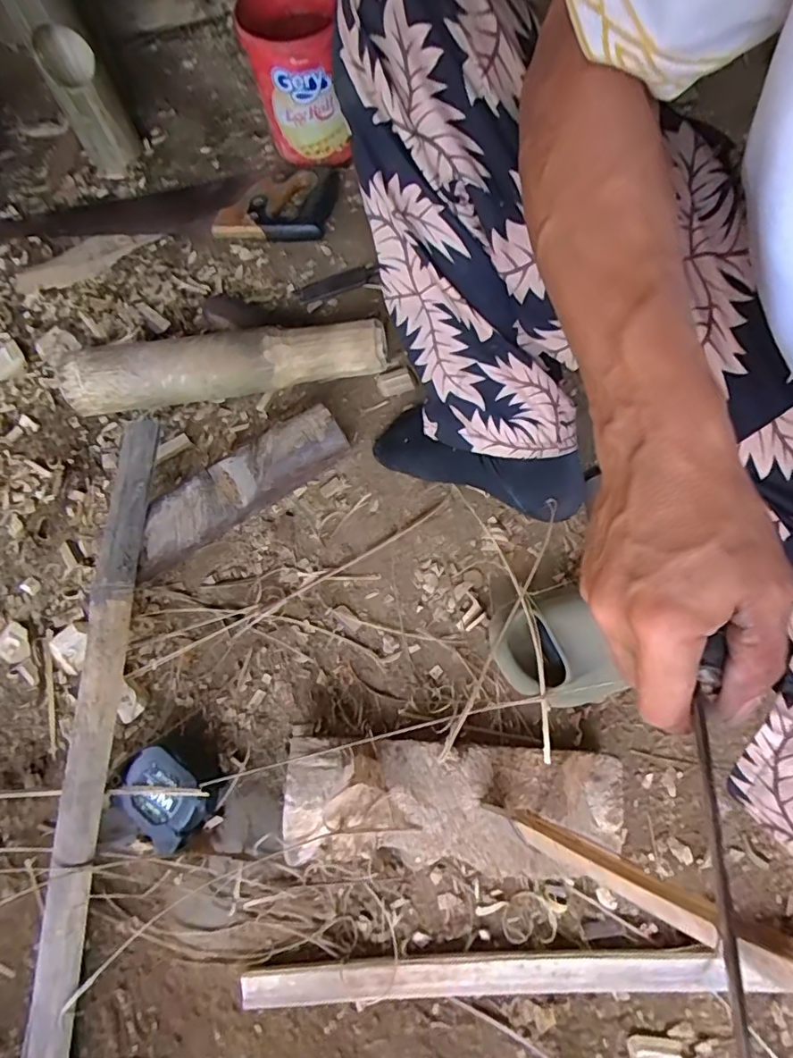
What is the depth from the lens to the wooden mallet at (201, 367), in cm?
62.9
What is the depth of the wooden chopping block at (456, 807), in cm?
49.0
